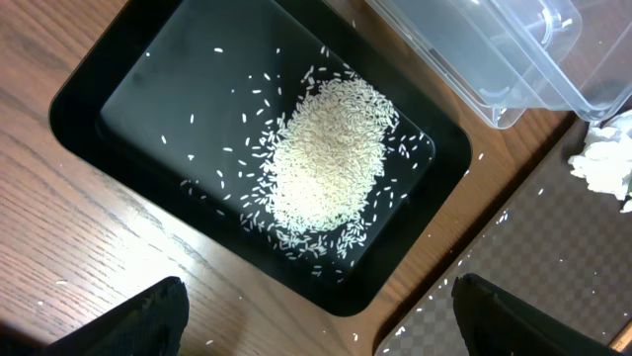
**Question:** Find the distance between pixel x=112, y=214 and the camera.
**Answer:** 25.4 centimetres, roughly.

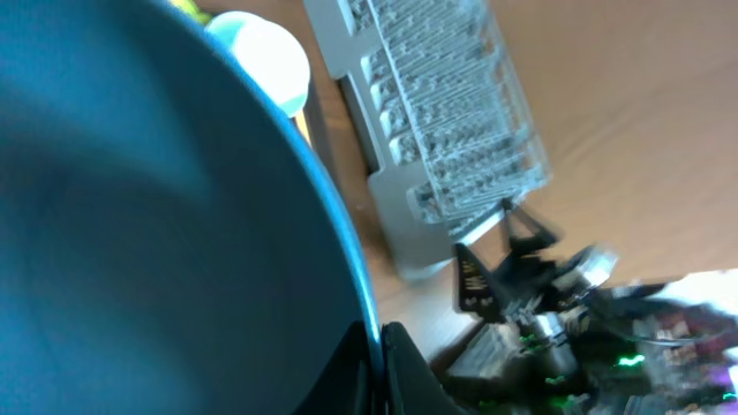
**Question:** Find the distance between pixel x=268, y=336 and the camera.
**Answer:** 12.4 centimetres, roughly.

